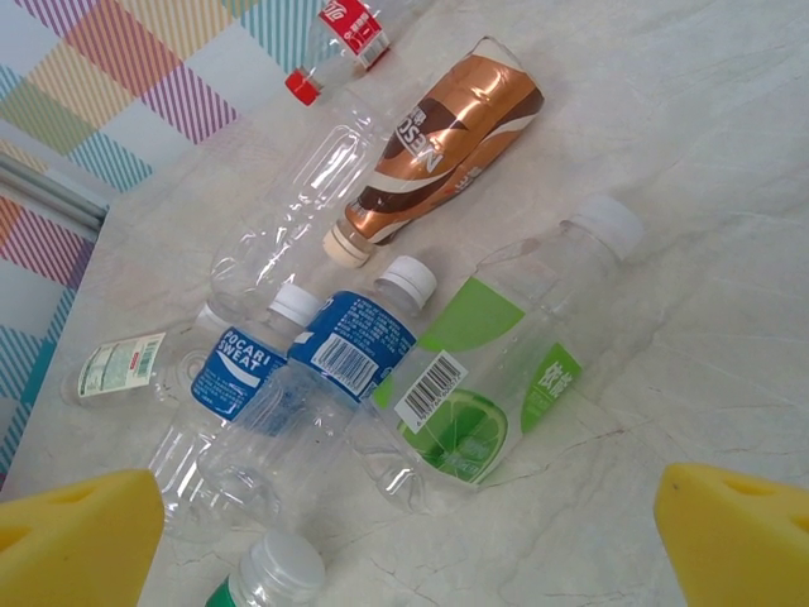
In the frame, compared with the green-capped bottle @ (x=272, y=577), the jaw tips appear higher.
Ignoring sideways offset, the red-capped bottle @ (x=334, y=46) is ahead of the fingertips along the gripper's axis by 41.8 centimetres.
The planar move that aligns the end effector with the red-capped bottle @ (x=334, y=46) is 6.0 centimetres left and 8.5 centimetres up.
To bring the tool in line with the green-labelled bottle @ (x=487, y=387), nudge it right.
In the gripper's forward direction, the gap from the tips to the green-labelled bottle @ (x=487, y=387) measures 9.6 centimetres.
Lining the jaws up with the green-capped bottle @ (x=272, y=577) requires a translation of 6.2 centimetres left and 14.7 centimetres down.
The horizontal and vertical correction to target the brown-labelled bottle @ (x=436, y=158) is 2.0 centimetres right and 2.1 centimetres up.
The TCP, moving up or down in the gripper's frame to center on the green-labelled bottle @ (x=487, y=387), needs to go 4.5 centimetres down.
